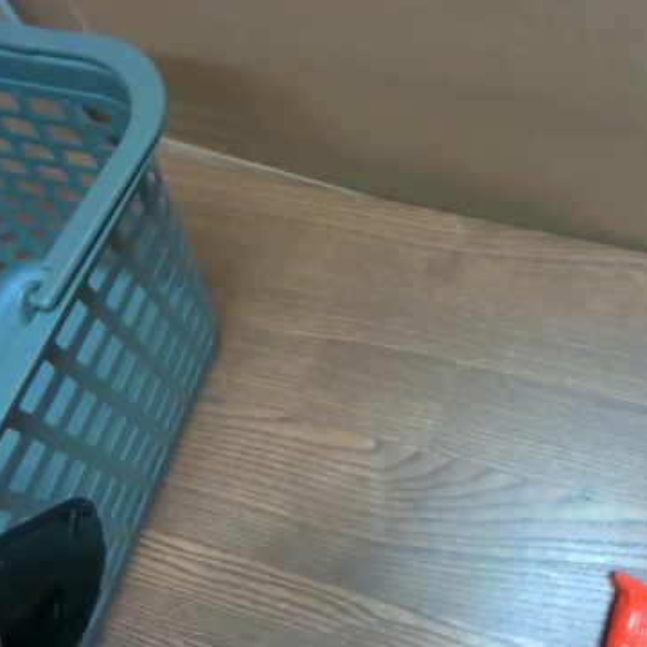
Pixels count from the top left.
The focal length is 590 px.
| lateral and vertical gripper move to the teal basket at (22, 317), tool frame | Left 18 cm, then down 5 cm |
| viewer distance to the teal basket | 28 cm |
